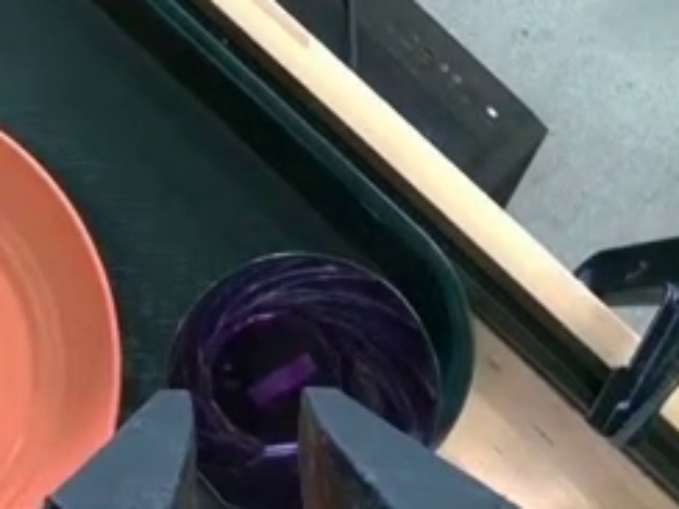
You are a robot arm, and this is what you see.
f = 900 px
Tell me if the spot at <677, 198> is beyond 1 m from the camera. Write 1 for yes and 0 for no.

1

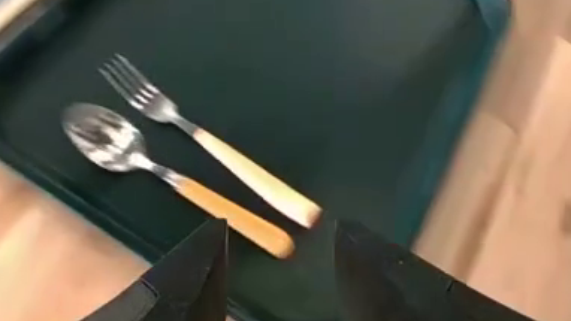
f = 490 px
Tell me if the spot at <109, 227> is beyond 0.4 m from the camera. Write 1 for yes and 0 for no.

0

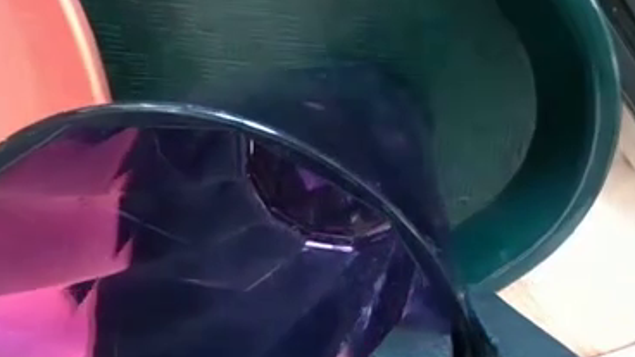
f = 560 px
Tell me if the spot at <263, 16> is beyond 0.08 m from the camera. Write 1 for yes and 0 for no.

1

